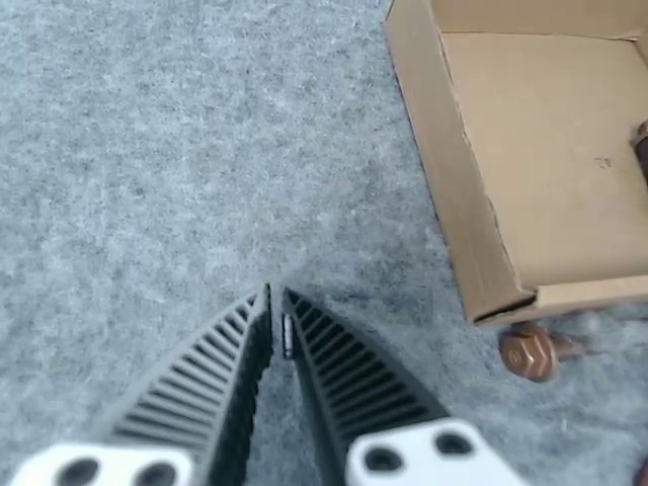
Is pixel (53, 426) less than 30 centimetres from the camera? yes
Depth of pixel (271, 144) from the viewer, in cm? The camera is 19.5 centimetres from pixel (271, 144).
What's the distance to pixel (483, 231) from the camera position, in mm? That's 154 millimetres.
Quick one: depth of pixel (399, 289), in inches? Somewhere near 6.8 inches.
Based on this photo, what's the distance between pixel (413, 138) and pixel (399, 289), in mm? I'd say 74 millimetres.
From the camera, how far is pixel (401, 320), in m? I'd estimate 0.169 metres.
